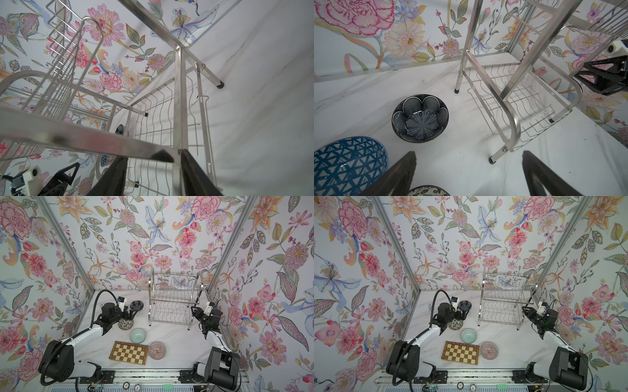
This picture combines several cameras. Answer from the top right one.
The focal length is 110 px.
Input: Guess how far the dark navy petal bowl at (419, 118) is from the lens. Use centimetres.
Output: 28.3 centimetres.
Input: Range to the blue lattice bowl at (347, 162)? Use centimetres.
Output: 19.6 centimetres.
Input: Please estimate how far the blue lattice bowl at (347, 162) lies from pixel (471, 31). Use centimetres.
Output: 34.3 centimetres.
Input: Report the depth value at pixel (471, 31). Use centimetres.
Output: 26.1 centimetres.
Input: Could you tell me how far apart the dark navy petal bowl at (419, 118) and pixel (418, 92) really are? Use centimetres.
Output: 10.3 centimetres.
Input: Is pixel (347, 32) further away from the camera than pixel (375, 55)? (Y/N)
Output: N.
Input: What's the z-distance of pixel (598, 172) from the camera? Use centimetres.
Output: 34.2 centimetres.
